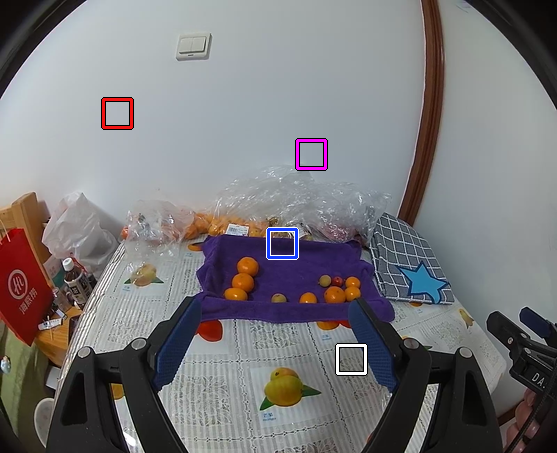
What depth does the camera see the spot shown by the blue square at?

20.3 in.

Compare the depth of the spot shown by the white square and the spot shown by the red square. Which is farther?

The spot shown by the red square.

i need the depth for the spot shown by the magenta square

23.4 in.

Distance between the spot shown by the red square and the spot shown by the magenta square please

23.6 in.

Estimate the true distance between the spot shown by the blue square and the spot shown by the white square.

12.1 in.

